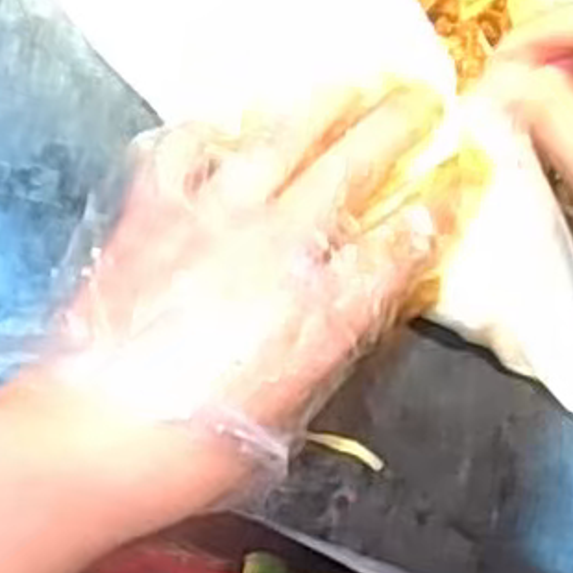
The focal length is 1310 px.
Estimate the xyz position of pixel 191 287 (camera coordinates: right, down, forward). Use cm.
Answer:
(-2.6, 0.0, 36.1)

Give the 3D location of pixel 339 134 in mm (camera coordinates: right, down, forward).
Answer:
(16, -46, 395)

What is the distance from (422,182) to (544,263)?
6.6 cm

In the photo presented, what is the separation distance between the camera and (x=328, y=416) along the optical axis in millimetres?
464

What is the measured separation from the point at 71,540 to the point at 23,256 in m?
0.132

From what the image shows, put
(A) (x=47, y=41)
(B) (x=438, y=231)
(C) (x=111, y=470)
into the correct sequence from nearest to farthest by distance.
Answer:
(C) (x=111, y=470) < (B) (x=438, y=231) < (A) (x=47, y=41)

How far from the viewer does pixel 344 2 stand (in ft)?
1.499

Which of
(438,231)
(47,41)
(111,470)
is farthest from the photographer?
(47,41)

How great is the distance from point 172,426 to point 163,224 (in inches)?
2.36

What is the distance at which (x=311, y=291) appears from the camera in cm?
36.7

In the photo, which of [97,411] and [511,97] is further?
[511,97]

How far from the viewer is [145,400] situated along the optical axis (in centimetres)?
35.6

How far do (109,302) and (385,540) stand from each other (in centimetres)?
15.5

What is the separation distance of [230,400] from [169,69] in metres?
0.144

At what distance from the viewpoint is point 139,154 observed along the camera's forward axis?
0.393 meters

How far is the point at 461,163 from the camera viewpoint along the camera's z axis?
1.359 ft

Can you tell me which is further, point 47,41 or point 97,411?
point 47,41

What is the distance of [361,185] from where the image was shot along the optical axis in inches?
15.30

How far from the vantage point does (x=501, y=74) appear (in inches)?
16.40

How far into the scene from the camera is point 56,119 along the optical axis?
1.497 feet

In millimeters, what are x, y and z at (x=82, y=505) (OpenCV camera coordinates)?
(-54, 59, 354)

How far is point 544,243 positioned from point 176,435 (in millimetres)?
150
